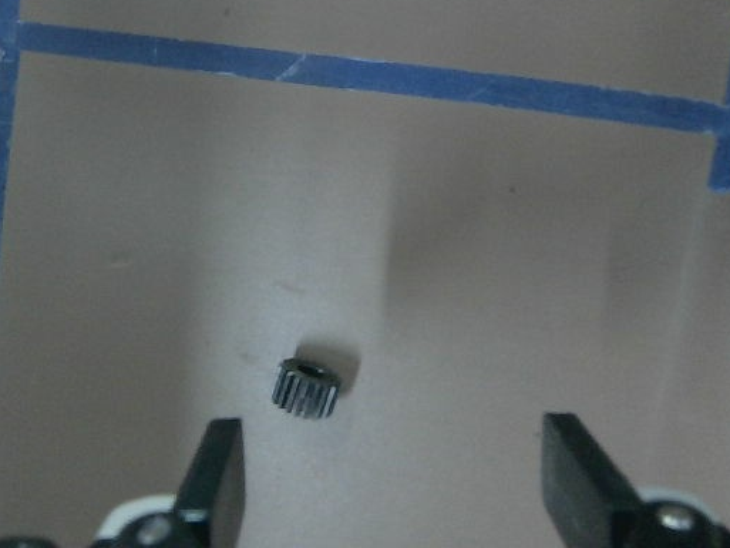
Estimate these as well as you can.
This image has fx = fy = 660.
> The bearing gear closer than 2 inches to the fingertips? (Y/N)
N
